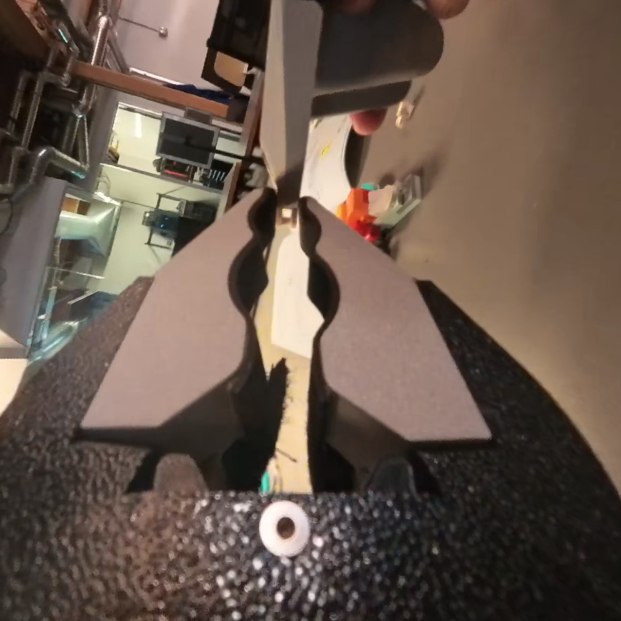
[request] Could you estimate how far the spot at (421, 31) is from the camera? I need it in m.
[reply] The camera is 0.128 meters from the spot at (421, 31).
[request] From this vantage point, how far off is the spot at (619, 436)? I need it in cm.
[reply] Roughly 11.7 centimeters from the viewpoint.
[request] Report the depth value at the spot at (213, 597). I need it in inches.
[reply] Somewhere near 2.0 inches.
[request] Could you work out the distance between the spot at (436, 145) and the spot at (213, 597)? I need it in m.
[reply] Best guess: 0.217 meters.
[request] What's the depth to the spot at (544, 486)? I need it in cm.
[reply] Approximately 6.6 centimeters.
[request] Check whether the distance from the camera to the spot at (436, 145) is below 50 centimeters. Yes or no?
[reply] yes
